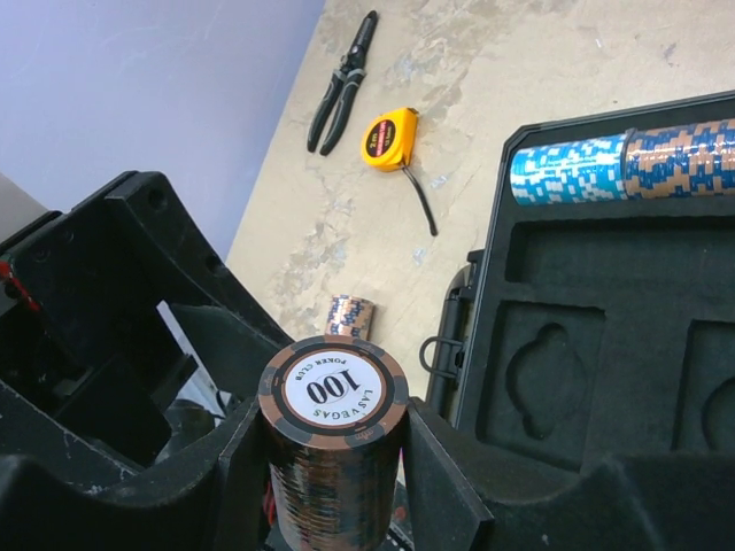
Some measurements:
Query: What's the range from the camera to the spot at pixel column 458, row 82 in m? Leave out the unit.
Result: 0.47
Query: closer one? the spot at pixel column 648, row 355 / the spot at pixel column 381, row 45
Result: spot at pixel column 648, row 355
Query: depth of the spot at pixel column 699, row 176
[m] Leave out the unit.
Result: 0.26
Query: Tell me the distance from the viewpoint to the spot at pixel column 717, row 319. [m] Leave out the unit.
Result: 0.24
